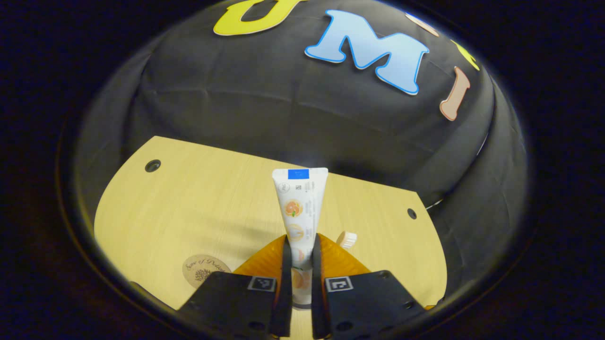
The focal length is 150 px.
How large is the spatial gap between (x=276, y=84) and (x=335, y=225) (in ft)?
1.464

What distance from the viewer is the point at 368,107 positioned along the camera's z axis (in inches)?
14.52

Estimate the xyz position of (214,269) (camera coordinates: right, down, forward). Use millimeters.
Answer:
(-152, 191, 174)

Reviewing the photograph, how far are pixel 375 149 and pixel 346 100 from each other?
20.8cm

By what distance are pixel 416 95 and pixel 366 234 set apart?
454 millimetres

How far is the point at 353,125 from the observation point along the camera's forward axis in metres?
0.428

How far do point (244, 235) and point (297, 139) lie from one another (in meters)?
0.367

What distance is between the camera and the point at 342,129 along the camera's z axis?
44.8cm

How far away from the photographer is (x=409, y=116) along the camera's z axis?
341 mm

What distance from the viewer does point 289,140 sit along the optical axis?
489 millimetres

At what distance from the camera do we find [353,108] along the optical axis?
1.277 ft

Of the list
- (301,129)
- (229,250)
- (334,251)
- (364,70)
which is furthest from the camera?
(301,129)

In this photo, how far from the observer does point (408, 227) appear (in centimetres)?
32.3

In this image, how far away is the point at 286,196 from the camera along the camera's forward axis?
87 mm

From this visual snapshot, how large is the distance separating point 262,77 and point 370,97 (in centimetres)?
31.7

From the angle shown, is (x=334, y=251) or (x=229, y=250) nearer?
(x=334, y=251)

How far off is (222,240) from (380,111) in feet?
1.703

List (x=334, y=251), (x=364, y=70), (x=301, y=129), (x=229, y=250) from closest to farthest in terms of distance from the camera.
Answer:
(x=334, y=251) < (x=229, y=250) < (x=364, y=70) < (x=301, y=129)

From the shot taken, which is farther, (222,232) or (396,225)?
(396,225)

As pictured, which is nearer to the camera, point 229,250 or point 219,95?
point 229,250

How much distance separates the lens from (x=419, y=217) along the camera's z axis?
35.7 centimetres

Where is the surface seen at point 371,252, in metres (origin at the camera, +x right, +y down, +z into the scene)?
(0.150, 0.198, 0.259)

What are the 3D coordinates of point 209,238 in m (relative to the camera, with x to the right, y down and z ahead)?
(-0.167, 0.135, 0.209)
